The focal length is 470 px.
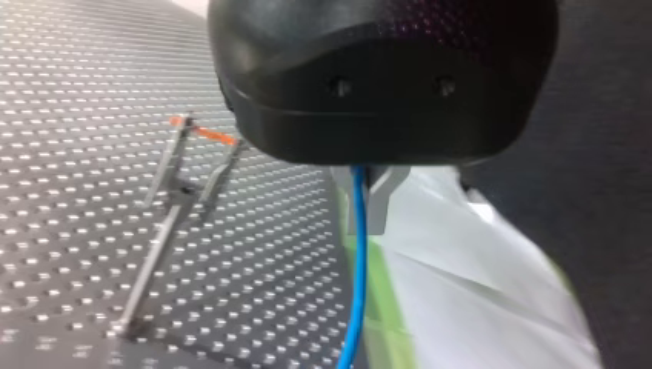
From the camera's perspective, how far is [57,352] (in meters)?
0.273

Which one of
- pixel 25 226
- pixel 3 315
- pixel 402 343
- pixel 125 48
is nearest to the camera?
pixel 3 315

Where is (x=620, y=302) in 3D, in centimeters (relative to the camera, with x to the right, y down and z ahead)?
(40.1, 14.3, 65.0)

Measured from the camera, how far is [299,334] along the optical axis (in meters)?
0.378

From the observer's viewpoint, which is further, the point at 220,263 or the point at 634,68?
the point at 634,68

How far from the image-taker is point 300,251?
45.9cm

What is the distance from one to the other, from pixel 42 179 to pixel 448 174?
70.5 centimetres

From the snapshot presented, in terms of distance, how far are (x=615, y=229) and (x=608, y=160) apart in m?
0.107

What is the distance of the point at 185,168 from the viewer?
1.533 feet

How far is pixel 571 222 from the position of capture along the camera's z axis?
0.771 metres

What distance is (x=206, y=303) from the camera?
13.95 inches

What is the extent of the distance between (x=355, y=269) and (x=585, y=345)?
1.219 ft

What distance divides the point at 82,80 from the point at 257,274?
0.285 metres

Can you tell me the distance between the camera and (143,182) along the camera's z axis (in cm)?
42.1

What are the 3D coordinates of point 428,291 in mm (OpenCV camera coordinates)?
(108, 103, 523)

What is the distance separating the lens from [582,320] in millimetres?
676

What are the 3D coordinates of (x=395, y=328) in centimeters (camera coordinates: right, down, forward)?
(6.1, 12.3, 44.4)

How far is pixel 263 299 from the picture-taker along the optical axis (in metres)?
0.387

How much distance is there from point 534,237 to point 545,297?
167mm

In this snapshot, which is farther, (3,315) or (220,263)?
(220,263)

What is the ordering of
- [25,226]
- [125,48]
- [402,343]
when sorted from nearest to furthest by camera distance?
1. [25,226]
2. [402,343]
3. [125,48]

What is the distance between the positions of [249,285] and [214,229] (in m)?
0.064
